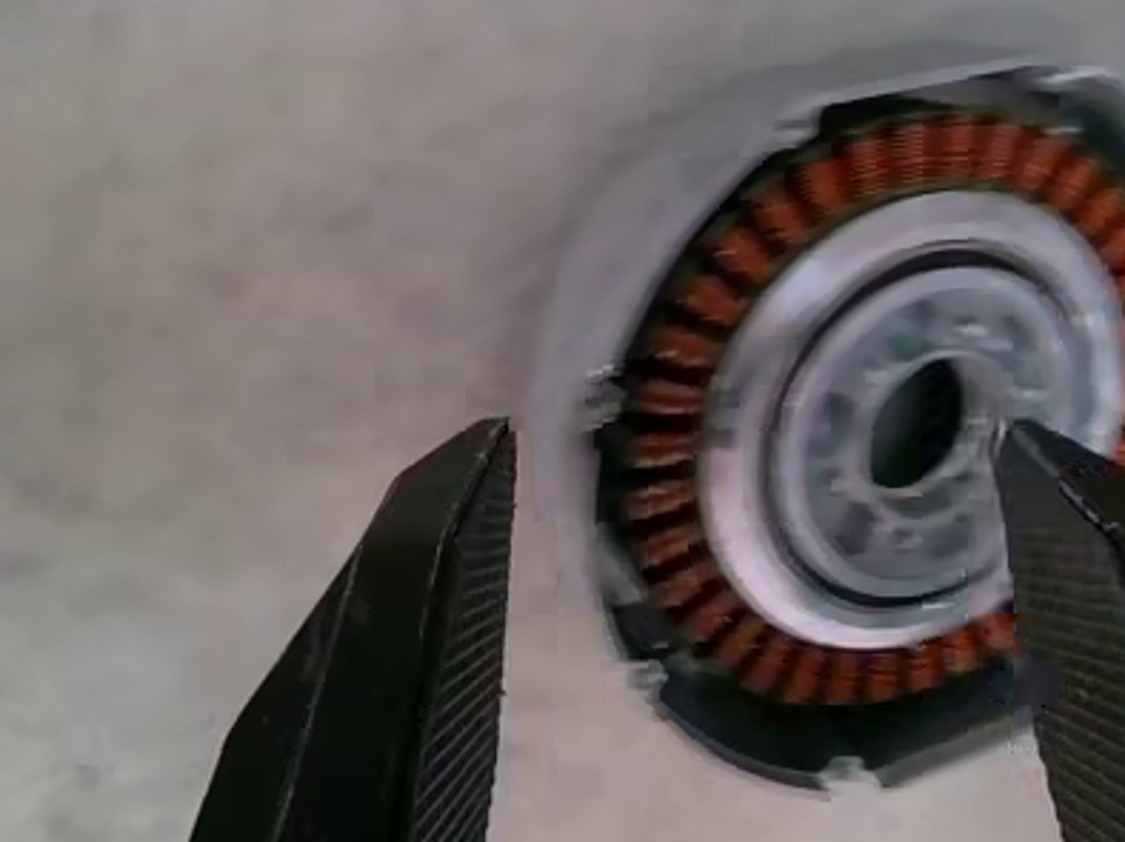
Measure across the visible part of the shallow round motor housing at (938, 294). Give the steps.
Actual span ≈ 9.7 cm
Endpoints: (633, 664), (1115, 81)
Span in the image = sqrt((1115 - 633)^2 + (664 - 81)^2) = 756 px
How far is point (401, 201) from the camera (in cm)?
12.6
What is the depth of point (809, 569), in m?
0.131
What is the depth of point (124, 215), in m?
0.116
